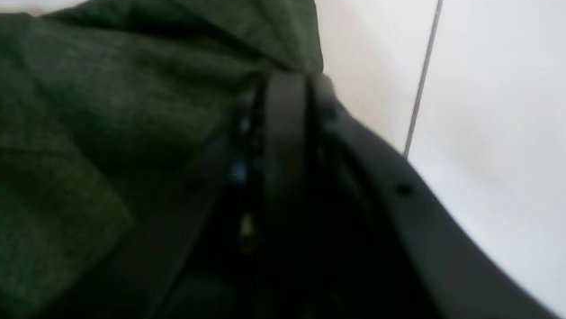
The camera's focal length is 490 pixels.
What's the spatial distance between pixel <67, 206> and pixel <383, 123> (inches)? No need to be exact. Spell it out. four inches
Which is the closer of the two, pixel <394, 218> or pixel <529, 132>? pixel <394, 218>
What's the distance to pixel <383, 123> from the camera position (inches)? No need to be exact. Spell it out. seven inches
